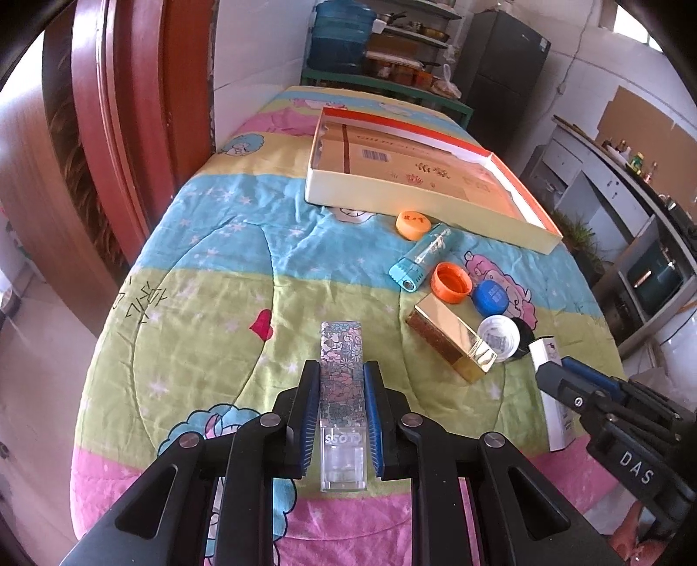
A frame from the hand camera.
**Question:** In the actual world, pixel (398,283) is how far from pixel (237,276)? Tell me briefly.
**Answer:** About 4.3 inches, straight-line.

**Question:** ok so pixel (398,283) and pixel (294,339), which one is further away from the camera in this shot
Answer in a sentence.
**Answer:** Pixel (398,283) is farther.

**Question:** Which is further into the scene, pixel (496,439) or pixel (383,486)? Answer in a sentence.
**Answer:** Pixel (383,486) sits farther back.

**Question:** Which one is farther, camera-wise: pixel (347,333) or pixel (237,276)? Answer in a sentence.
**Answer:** Pixel (237,276) is farther.

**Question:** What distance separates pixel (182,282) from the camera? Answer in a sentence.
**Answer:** It's 6.0 inches away.

